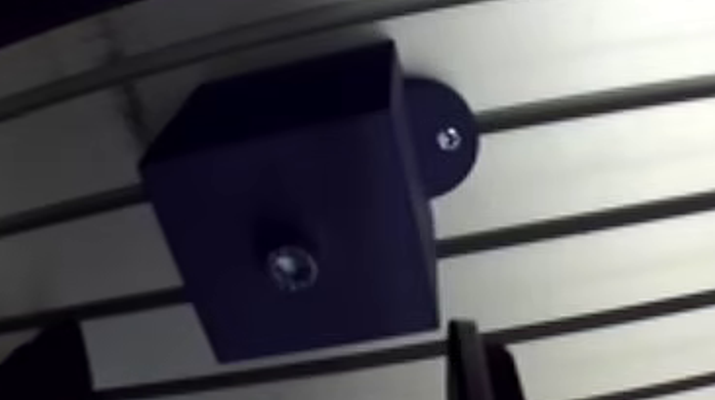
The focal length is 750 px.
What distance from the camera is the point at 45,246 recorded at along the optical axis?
309 mm

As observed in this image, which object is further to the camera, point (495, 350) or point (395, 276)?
point (395, 276)

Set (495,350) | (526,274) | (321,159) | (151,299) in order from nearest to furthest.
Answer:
1. (495,350)
2. (321,159)
3. (526,274)
4. (151,299)

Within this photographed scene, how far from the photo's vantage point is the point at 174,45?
0.272m

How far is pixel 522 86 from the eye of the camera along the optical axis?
0.868ft

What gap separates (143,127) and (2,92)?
0.062 meters

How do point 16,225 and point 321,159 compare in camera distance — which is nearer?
point 321,159

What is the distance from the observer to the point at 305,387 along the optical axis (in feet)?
1.106

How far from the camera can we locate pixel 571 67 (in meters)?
0.260

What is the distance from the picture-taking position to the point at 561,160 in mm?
278

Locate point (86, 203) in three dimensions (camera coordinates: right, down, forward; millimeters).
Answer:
(-115, 1, 304)

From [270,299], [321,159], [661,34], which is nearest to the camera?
[321,159]

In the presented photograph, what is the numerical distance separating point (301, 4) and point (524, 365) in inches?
7.30

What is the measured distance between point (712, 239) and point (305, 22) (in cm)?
18.7

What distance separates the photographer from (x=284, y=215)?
0.702 ft

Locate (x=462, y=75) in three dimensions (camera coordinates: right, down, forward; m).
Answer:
(0.037, -0.045, 0.265)

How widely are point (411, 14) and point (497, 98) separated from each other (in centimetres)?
4.4

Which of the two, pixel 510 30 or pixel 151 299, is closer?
pixel 510 30

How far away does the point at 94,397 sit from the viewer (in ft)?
1.166

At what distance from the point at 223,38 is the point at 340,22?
0.143ft

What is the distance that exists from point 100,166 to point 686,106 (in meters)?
0.230

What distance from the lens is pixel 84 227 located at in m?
0.302

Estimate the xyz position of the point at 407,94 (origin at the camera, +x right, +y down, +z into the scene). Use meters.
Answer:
(0.017, -0.037, 0.258)
